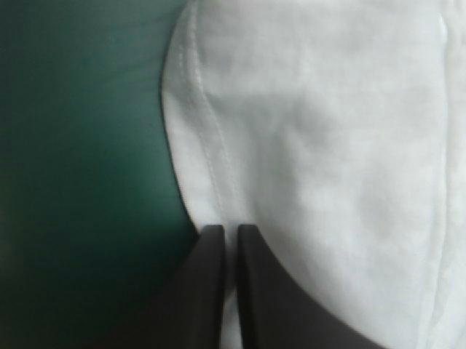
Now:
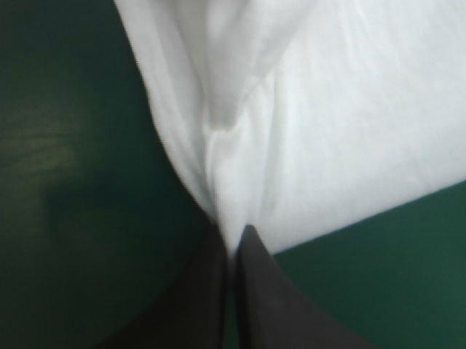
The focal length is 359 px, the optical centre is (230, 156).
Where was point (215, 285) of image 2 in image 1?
on the gripper
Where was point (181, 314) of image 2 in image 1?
on the gripper
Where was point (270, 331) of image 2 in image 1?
on the gripper
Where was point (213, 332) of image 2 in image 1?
on the gripper
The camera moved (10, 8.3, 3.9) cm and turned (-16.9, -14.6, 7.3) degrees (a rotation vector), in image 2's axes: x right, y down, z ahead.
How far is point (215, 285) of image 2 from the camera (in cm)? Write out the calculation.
In image 1: it moves with the camera, so can't triangulate
Depth: about 8.2 cm
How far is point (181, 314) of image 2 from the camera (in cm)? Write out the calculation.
In image 1: it moves with the camera, so can't triangulate
Depth: about 6.9 cm
